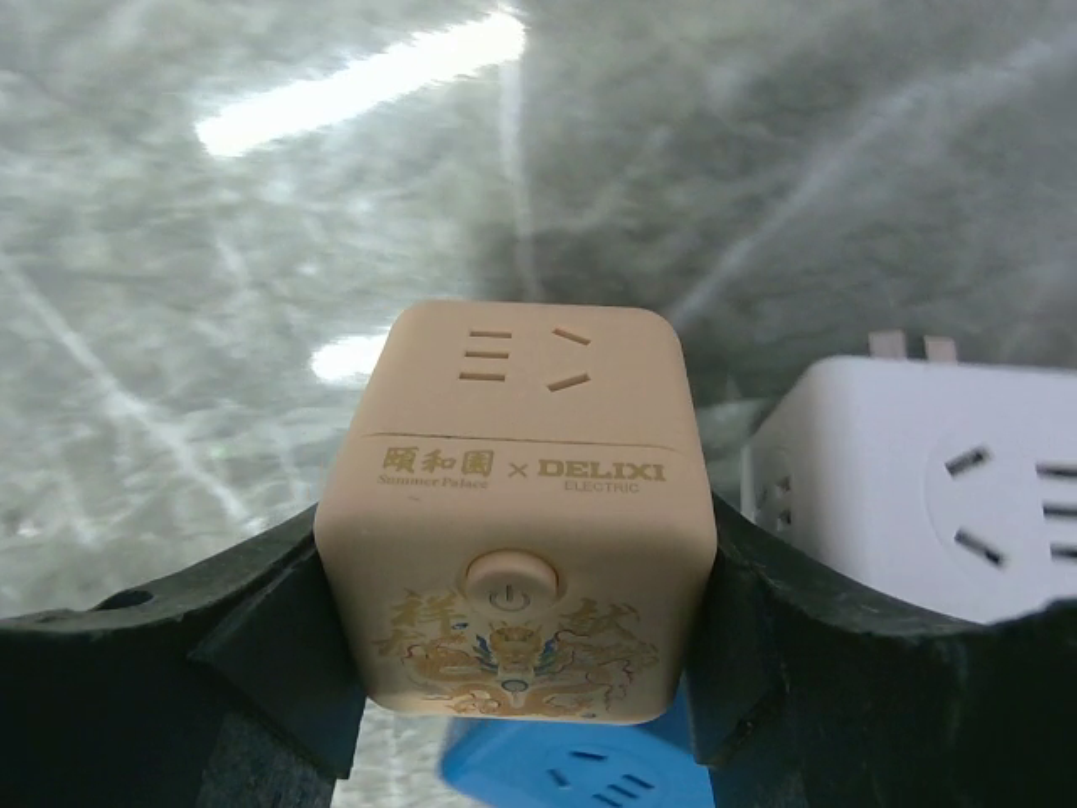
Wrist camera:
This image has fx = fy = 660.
Moving at the same steady speed straight from the camera, which could the gripper reach last, the beige socket cube near x=514, y=522 or the blue cube socket?
1) the beige socket cube
2) the blue cube socket
2
If a printer prints this photo starting from its top edge, which of the beige socket cube near x=514, y=522 or the blue cube socket gets printed first?
1) the blue cube socket
2) the beige socket cube
2
In a depth map coloured red for near and blue for far, would the blue cube socket be redder than the beige socket cube near x=514, y=522?
1) yes
2) no
2
If the robot collected items in top-down order as shown in the photo, which of the blue cube socket or the beige socket cube near x=514, y=522 would be collected later?
1) the blue cube socket
2) the beige socket cube
1
